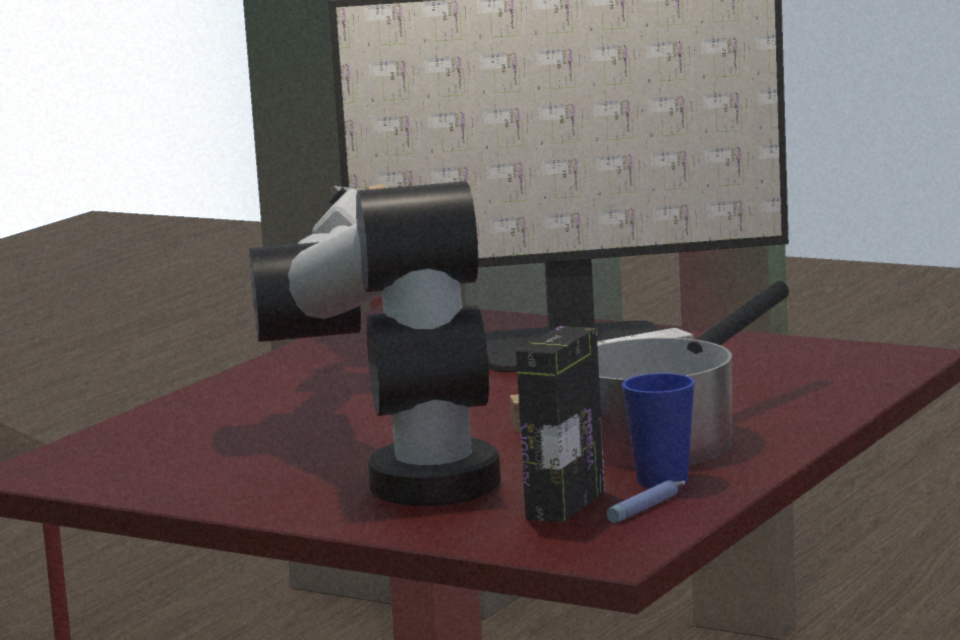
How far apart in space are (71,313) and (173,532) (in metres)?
4.80

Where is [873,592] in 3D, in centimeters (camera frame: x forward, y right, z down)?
(454.2, 73.1, 50.6)

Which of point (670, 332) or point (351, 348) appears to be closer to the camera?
point (670, 332)

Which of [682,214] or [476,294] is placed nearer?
[682,214]

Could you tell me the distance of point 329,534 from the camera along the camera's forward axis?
2.35 m

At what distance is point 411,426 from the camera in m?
2.43

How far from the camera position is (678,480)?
7.982 feet

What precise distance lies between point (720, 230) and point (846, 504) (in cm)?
219.3

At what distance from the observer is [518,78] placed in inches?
114.05

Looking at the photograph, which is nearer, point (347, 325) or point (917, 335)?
point (347, 325)

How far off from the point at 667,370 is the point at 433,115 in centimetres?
47.2

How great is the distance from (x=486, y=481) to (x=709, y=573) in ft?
6.57

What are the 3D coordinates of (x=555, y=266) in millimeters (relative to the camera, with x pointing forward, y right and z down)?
(2964, 92, -65)

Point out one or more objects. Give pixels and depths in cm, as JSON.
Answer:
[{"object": "marker", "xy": [643, 501], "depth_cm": 235.8}, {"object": "cup", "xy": [660, 425], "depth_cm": 240.8}]

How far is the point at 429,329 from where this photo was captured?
241.0 centimetres

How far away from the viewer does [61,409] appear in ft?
20.10

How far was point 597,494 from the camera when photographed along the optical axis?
2.42 metres

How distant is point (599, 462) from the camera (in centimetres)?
241.5
